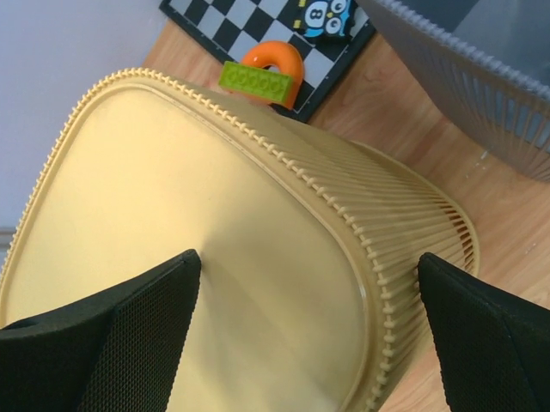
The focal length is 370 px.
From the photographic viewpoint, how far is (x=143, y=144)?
16.6 centimetres

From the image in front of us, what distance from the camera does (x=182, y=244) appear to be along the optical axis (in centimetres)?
15.5

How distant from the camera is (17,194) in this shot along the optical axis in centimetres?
64.2

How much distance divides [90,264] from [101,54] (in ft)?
1.615

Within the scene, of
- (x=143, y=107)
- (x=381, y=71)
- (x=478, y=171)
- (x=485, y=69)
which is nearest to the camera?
(x=485, y=69)

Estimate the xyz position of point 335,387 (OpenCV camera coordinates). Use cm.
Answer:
(2.0, 6.0, 12.0)

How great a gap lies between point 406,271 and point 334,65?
0.355 metres

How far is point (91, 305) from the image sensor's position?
0.298 feet

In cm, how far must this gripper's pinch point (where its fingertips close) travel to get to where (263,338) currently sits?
3.6

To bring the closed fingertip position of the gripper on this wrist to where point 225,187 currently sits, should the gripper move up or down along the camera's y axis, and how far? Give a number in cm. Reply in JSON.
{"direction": "up", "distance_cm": 2.7}

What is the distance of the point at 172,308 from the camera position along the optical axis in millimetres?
120

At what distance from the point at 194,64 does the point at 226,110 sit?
0.460 meters

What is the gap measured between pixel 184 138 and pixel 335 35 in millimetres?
318

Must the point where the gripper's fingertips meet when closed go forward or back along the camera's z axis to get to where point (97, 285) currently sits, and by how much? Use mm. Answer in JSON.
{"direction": "forward", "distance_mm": 33}

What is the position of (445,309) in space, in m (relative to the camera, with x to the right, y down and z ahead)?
(0.054, 0.033, 0.112)

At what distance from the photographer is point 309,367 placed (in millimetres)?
126

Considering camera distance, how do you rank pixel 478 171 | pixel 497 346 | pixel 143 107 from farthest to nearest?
1. pixel 478 171
2. pixel 143 107
3. pixel 497 346

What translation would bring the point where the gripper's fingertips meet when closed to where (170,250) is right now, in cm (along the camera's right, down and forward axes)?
(-5.7, -0.2, 1.0)

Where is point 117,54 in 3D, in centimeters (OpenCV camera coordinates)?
(-23.8, -23.1, 58.7)

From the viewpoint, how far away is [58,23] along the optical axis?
510 mm

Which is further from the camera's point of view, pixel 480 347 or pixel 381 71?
pixel 381 71

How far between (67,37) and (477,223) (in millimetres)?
571

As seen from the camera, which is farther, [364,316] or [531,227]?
[531,227]

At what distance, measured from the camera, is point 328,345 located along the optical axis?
12.1 cm

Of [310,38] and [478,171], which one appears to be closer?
[478,171]

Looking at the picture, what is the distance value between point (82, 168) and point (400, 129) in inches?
12.78

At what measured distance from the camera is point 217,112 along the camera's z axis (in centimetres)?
14.6
